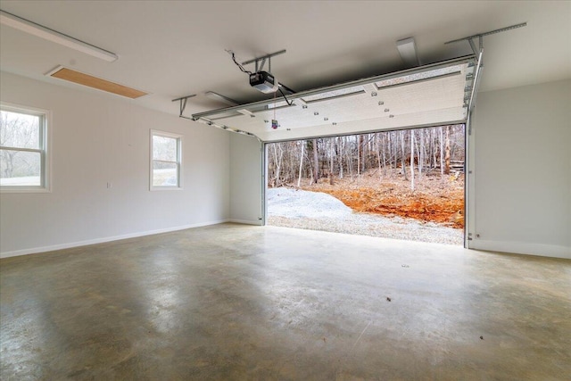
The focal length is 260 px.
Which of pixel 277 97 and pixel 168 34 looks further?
pixel 277 97

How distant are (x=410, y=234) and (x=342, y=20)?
228 inches

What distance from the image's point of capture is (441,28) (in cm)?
279

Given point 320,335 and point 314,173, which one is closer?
point 320,335

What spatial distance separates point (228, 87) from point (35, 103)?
3.37 m

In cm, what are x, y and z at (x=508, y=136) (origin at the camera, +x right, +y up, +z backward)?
(399, 96, -461)

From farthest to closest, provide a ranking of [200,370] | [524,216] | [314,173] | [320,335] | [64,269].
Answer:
[314,173], [524,216], [64,269], [320,335], [200,370]

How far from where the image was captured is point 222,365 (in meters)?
1.74

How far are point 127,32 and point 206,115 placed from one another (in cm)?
237

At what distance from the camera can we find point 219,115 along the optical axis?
539cm

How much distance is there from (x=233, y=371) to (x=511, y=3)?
3899 mm

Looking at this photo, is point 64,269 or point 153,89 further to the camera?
point 153,89

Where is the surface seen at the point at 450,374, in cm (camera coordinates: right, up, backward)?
(106, -118, -166)

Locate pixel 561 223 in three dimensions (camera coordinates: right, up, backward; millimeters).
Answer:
(4582, -548, -4266)

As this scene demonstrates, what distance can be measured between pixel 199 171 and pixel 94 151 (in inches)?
103

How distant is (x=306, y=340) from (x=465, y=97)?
4.18 metres

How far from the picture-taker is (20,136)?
448 cm

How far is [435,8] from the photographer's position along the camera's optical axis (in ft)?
8.15

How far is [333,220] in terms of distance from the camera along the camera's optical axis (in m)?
8.14

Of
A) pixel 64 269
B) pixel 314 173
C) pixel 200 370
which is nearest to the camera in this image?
pixel 200 370

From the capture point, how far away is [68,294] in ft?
9.37

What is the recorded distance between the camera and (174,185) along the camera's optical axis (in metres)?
6.95

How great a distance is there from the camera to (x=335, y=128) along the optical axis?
621cm
